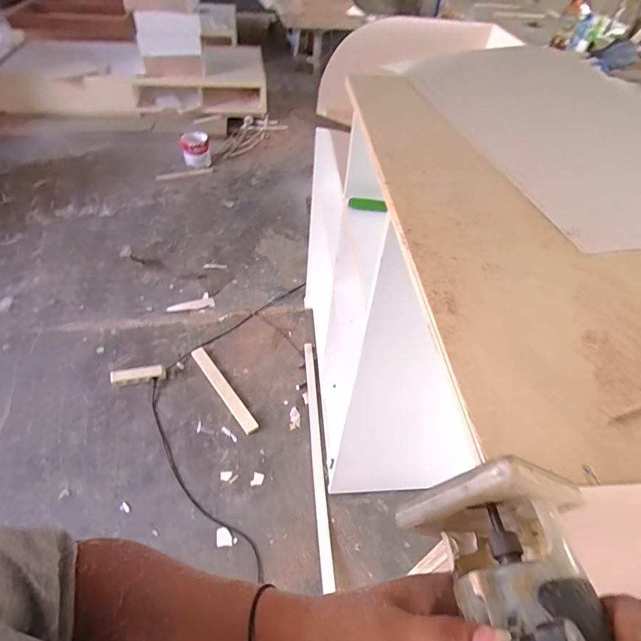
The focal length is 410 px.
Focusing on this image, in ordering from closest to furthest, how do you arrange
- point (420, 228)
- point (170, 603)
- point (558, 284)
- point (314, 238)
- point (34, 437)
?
point (170, 603)
point (558, 284)
point (420, 228)
point (34, 437)
point (314, 238)

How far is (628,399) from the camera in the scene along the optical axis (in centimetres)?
32.1

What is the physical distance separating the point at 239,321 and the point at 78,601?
5.463 feet

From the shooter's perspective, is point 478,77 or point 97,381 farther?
point 97,381

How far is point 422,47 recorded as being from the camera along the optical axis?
4.107 ft

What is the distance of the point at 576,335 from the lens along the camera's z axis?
1.207 feet

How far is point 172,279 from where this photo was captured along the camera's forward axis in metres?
2.076

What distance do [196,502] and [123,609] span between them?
1203 mm

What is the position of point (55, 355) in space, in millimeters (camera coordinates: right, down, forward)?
(-1164, 153, 1786)

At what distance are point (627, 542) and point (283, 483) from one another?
45.28 inches

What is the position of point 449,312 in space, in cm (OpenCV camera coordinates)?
(12.0, -0.8, 37.8)

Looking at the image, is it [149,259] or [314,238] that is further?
[149,259]

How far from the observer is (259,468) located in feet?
4.770

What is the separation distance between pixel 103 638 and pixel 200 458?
1.272 meters

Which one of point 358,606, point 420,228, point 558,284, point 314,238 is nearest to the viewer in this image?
point 358,606

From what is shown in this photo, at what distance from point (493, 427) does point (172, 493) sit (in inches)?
54.09

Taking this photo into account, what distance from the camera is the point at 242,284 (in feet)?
6.907

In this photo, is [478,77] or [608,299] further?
[478,77]

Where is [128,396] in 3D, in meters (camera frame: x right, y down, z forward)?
(-0.769, 0.304, 1.632)

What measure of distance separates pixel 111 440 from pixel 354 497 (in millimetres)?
892

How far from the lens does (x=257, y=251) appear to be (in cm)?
231.8

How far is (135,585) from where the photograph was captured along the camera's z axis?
0.292 metres

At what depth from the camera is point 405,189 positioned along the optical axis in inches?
20.59
